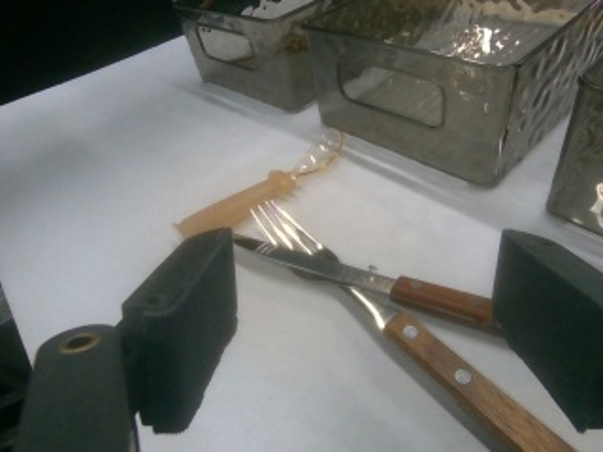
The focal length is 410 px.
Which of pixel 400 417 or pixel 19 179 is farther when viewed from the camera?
pixel 19 179

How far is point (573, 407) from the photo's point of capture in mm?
72

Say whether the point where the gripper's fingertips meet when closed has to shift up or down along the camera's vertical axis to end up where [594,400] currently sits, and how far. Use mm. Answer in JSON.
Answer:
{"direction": "down", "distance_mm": 24}

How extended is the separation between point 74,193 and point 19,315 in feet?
0.37

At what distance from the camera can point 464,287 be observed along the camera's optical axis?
19.6 cm

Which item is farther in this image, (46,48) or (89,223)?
(46,48)

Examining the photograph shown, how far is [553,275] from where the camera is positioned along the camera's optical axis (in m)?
0.08

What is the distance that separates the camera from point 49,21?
69.5 centimetres

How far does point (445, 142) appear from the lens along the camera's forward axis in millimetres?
239

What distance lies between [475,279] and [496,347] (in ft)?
0.12

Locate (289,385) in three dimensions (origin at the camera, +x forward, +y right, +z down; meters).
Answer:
(0.178, -0.005, 0.069)

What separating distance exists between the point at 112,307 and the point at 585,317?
0.736 ft

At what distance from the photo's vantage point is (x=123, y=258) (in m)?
0.26

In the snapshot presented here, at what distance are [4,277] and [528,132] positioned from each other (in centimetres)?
33.3

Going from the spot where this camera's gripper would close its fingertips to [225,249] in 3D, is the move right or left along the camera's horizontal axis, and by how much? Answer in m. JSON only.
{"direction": "left", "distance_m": 0.032}

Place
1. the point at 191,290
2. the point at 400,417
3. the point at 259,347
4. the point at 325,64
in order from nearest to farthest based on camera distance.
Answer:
the point at 191,290 < the point at 400,417 < the point at 259,347 < the point at 325,64

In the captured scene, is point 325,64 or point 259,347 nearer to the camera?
point 259,347

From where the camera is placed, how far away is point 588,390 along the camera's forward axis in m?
0.07

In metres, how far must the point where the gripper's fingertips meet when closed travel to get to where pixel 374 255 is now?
0.11

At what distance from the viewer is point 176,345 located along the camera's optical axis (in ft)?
0.22

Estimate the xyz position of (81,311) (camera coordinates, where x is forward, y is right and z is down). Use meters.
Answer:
(0.232, -0.120, 0.047)

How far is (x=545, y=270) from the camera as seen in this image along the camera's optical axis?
0.258 feet

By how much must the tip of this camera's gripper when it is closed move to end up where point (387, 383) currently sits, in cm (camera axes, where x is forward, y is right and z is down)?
(5.8, 2.0, 5.9)

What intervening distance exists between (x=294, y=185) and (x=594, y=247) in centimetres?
17.4

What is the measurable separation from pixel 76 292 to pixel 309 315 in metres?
0.14

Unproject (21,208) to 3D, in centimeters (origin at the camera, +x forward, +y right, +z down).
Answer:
(31.9, -20.9, -1.3)

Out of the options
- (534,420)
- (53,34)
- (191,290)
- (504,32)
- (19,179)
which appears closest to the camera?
(191,290)
